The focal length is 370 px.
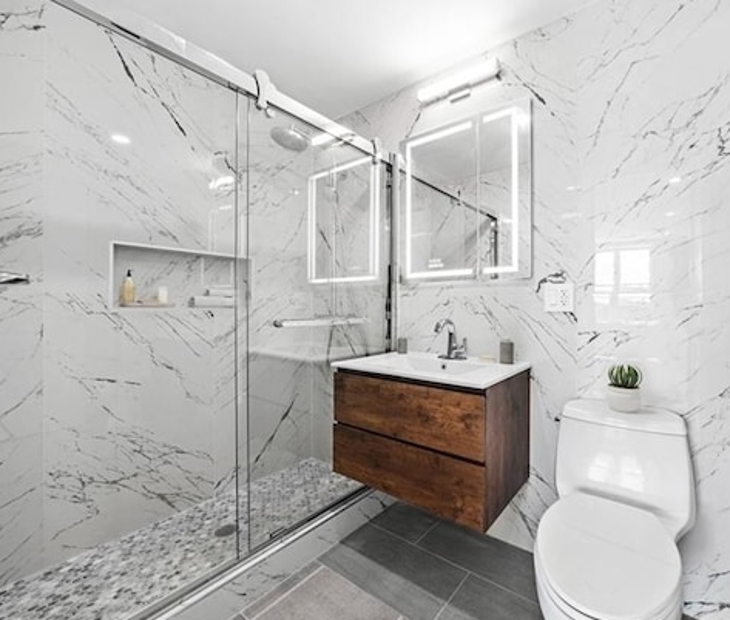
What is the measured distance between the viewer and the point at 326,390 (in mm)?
1998

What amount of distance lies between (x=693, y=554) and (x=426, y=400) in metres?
1.12

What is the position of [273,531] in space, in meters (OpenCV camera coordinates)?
(-0.38, 0.96, 1.68)

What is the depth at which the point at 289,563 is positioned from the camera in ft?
5.23

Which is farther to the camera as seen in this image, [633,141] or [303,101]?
[303,101]

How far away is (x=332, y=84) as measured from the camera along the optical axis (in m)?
2.19

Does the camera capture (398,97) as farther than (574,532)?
Yes

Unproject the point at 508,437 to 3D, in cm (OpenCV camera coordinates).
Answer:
(59, 51, 144)

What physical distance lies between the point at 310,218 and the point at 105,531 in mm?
1763

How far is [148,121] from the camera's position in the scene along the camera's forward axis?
6.53 feet

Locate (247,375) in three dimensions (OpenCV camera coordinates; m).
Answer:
(-0.54, 0.31, 1.87)

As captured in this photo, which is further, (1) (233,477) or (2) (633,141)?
(1) (233,477)

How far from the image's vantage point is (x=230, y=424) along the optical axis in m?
2.18

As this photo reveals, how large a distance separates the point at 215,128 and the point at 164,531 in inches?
80.6

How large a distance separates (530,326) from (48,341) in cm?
208

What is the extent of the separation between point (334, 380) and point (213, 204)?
1224mm

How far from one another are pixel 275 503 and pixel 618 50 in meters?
2.50

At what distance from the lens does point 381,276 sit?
2187 mm

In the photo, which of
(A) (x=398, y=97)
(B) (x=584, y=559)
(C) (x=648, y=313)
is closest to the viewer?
(B) (x=584, y=559)

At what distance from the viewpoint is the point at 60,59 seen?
1730 millimetres

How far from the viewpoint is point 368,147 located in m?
2.12

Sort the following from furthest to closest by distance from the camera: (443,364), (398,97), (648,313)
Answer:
(398,97), (443,364), (648,313)

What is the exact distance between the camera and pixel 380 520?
1.94 m
